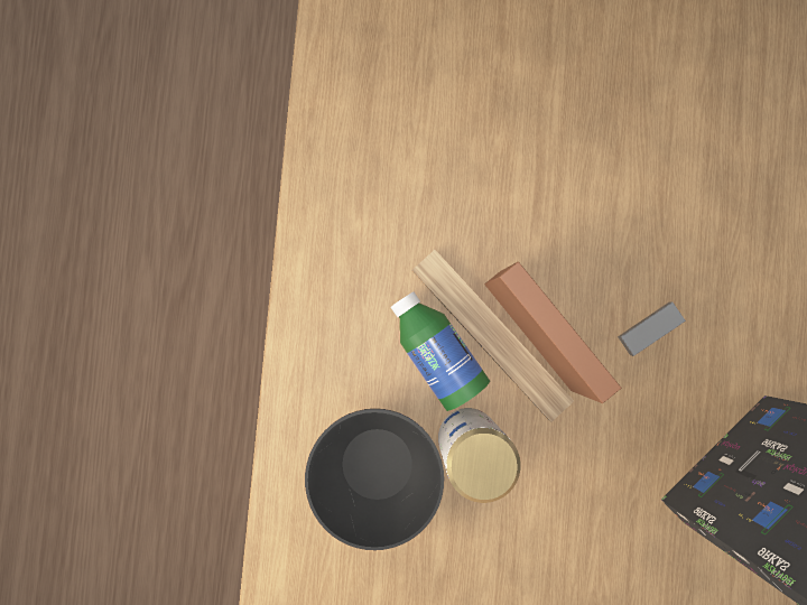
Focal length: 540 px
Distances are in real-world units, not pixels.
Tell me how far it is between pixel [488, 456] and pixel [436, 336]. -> Roughly 13 cm.
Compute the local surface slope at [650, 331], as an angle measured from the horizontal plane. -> Roughly 0°.
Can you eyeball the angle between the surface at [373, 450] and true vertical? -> Roughly 90°.
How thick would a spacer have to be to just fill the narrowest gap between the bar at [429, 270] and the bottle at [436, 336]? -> Roughly 1 cm.
